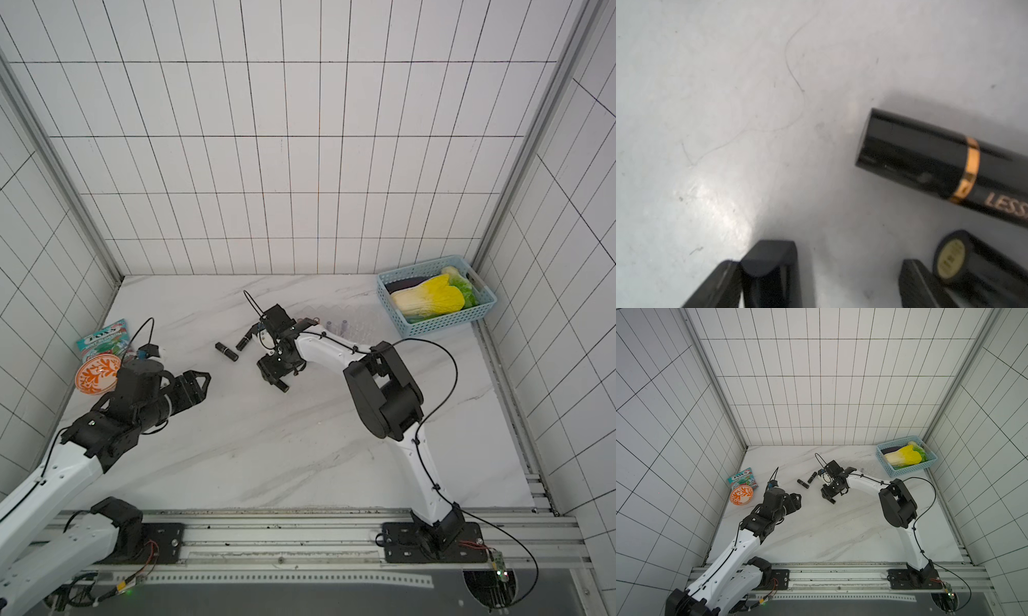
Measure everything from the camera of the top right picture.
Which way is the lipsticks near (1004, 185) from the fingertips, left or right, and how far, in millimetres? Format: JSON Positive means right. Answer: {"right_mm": 50}
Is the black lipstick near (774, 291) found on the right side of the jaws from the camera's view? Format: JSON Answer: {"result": false}
